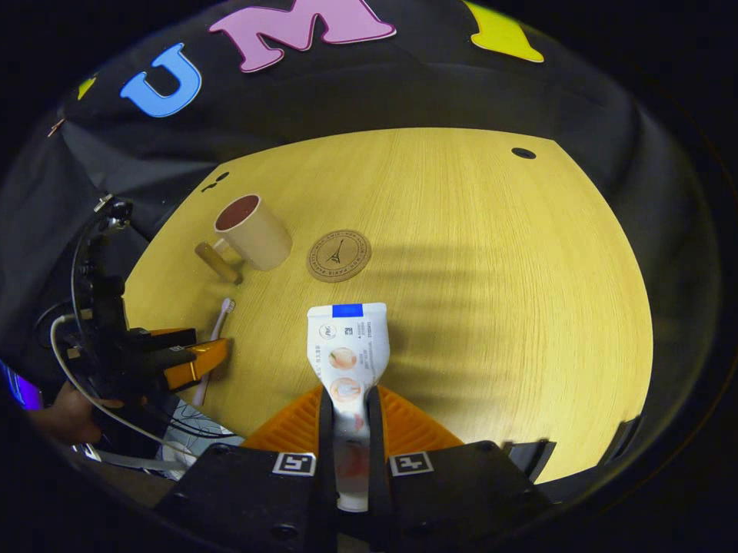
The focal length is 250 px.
(1) How far back from the lens is the spot at pixel (177, 134)?
A) 0.976 m
B) 0.469 m
Solution: B) 0.469 m
(2) is the spot at pixel (429, 408) nearer to camera compared to the toothpaste @ (347, 349)
A) Yes
B) No
Solution: B) No
(3) distance camera the spot at pixel (440, 271)
A) 0.287 m
B) 0.476 m
Solution: A) 0.287 m
(4) How much deeper does the spot at pixel (380, 205) sit in the image than the spot at pixel (225, 355)?
A) 0.073 m
B) 0.051 m
C) 0.104 m
Solution: C) 0.104 m
(5) What distance separates the spot at pixel (203, 172) from the toothpaste @ (347, 349)?
A) 0.345 m
B) 0.916 m
C) 0.211 m
D) 0.562 m
Solution: B) 0.916 m
(6) Is the spot at pixel (515, 308) nearer the camera than the spot at pixel (203, 172) is?
A) Yes
B) No
Solution: A) Yes
